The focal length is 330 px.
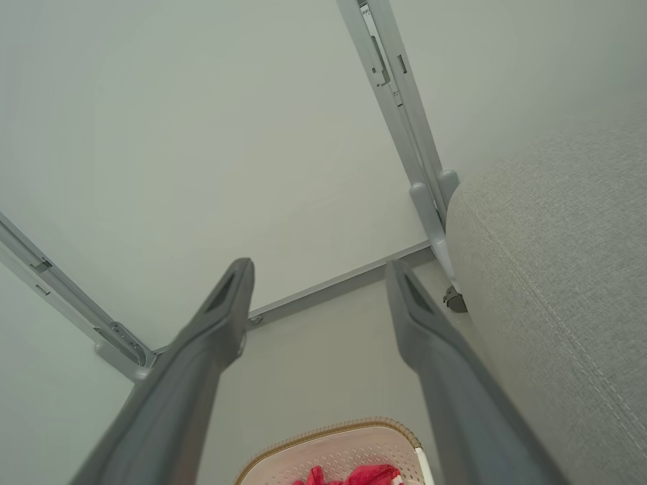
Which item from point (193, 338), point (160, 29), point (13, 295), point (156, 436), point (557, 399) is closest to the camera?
point (156, 436)

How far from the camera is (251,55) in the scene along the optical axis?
64.0 centimetres

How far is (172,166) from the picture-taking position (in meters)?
0.750

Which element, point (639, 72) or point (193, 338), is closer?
point (193, 338)

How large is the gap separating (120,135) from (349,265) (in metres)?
0.630

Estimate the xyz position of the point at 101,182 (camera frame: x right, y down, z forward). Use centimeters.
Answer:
(-53.6, -14.6, 76.5)

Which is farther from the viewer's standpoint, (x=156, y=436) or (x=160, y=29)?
(x=160, y=29)

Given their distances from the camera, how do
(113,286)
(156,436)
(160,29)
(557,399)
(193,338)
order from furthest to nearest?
(113,286)
(160,29)
(557,399)
(193,338)
(156,436)

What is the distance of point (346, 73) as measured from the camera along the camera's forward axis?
0.662 meters

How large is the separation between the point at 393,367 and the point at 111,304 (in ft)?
2.716

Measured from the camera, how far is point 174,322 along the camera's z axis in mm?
996

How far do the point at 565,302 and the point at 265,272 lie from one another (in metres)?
0.723

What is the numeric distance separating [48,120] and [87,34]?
0.709ft

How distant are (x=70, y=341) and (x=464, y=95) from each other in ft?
3.624

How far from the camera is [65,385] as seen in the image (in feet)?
2.509

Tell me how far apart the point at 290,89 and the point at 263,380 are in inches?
27.41

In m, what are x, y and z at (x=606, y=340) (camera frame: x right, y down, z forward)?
(0.199, 0.069, 0.238)

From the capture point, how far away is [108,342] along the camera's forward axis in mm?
896

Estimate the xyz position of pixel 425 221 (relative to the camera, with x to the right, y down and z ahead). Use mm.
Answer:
(246, -50, 816)

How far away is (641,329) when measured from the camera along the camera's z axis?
0.225 m

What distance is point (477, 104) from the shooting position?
69.2 centimetres

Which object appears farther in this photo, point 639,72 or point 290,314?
point 290,314

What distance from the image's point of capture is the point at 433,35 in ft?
2.067
